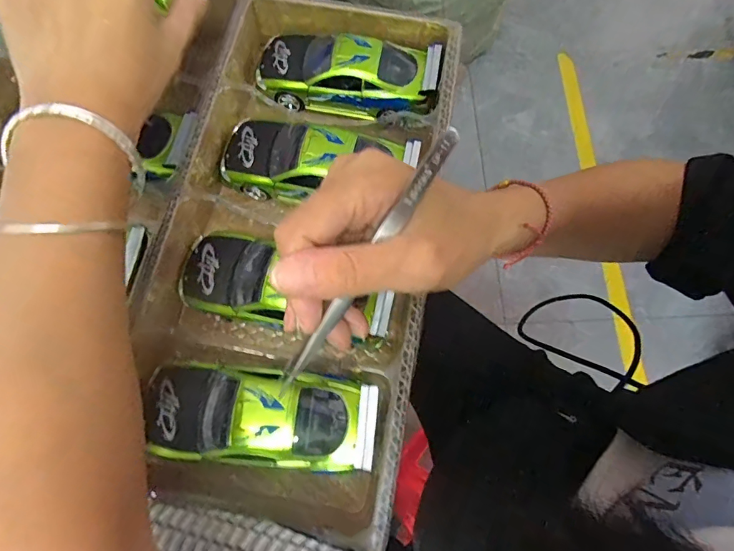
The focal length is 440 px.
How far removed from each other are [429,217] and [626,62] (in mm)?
1455

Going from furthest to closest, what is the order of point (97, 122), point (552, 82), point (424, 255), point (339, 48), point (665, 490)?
point (552, 82), point (339, 48), point (665, 490), point (97, 122), point (424, 255)

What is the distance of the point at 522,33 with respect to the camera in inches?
50.36

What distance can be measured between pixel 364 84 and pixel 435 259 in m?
0.179

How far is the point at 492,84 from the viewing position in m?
1.249

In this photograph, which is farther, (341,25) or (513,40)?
(513,40)

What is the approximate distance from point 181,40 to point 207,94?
1.28 inches

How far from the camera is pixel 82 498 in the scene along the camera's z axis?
0.148 m

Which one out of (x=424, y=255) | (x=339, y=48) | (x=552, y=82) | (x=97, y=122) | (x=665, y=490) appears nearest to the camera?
(x=424, y=255)

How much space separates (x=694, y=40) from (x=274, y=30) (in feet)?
4.872

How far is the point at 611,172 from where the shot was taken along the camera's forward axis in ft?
0.934

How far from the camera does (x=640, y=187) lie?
28.0 cm

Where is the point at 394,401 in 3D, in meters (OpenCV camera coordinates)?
(0.014, 0.065, 0.228)

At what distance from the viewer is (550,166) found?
114.8 centimetres

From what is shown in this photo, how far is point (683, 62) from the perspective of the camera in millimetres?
1285

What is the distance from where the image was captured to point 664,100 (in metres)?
1.278

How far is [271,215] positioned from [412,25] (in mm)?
167

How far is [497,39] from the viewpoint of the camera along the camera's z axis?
1.267 metres

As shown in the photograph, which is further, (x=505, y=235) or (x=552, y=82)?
(x=552, y=82)

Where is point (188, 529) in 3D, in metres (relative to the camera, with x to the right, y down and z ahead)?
(-0.086, 0.123, 0.213)

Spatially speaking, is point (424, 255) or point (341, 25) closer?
point (424, 255)

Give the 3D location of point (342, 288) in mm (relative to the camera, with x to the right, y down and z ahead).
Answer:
(-9, 5, 171)

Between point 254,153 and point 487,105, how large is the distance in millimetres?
1102
